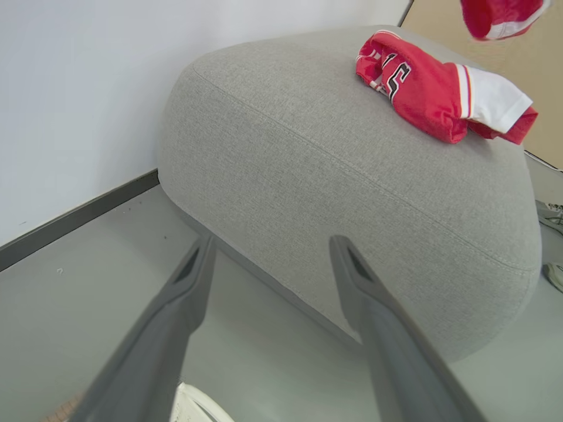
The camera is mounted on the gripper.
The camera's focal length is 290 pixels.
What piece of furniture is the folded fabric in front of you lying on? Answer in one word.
Ottoman
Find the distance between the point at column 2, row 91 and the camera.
0.321 m
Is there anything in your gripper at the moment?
No, your gripper is open and there is nothing between its fingers.
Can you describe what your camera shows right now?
A large rounded grey upholstered seat stands on a grey floor beside a white wall, with red and white fabric lying on top of it and two gripper fingers in the foreground.
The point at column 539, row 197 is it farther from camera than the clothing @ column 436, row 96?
yes
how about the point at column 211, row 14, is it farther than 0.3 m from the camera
yes
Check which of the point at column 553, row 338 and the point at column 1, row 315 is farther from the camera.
the point at column 553, row 338
